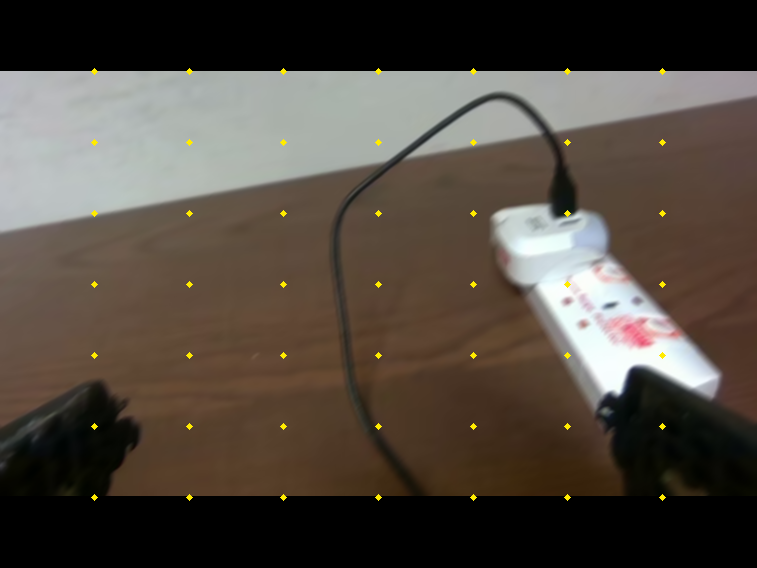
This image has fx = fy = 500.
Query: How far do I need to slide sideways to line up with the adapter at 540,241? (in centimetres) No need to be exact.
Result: 12 cm to the right.
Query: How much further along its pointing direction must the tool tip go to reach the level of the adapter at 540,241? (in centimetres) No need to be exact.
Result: 23 cm.
